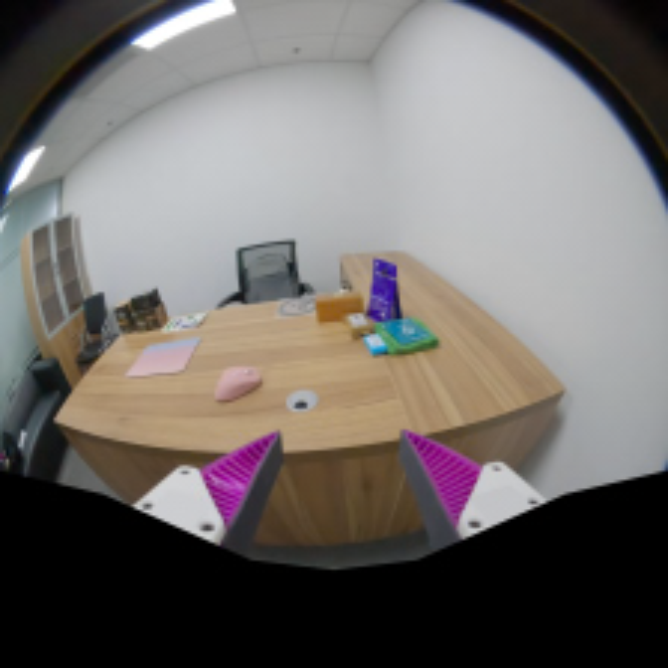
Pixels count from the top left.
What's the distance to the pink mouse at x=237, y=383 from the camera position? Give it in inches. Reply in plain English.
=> Roughly 22.1 in from the viewpoint.
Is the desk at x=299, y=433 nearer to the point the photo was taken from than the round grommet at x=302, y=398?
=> Yes
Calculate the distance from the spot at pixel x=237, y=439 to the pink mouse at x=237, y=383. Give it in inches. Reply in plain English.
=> Close to 5.8 in.
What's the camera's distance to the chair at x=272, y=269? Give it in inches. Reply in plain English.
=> The camera is 63.1 in from the chair at x=272, y=269.
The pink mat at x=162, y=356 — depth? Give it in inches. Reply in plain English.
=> The pink mat at x=162, y=356 sits about 29.3 in away.
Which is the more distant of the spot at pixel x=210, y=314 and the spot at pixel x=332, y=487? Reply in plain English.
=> It's the spot at pixel x=210, y=314.
